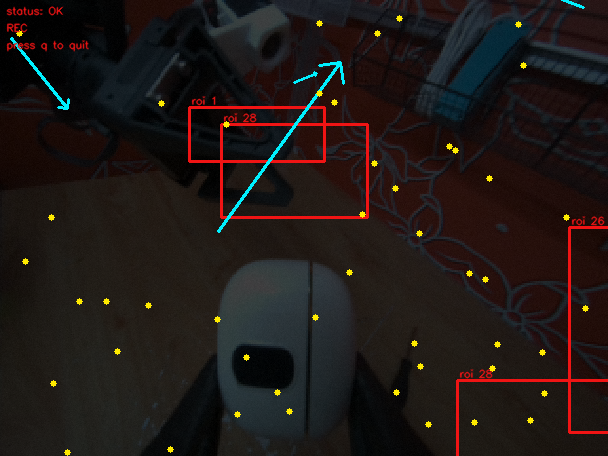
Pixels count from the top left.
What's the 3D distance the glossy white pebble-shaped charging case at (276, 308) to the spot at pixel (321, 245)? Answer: 19.2 in.
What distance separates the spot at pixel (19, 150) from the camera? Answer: 17.5 in.
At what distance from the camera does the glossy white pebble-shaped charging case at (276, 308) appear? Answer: 2.9 in.
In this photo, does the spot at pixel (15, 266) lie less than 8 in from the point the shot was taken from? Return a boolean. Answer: False
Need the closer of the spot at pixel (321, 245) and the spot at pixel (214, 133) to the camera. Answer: The spot at pixel (214, 133).
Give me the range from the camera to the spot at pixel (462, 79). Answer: 16.2 in.
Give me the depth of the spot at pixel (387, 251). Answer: 23.9 in.
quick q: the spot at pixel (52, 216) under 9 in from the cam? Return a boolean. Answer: False
